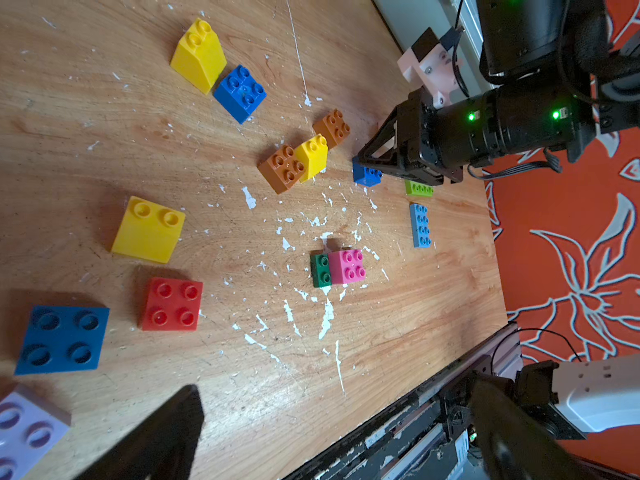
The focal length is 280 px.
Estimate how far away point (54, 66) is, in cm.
17.5
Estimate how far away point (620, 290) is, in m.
0.560
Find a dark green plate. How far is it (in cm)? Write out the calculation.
Pixel: (321, 271)
Endpoints: (318, 254), (322, 286)
Span in pixels = sqrt((322 - 318)^2 + (286 - 254)^2) = 32 px
True span ≈ 3.1 cm
Depth = focal length * true span / span in pixels = 280 * 3.1 / 32 = 27.1 cm
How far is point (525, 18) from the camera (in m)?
0.181
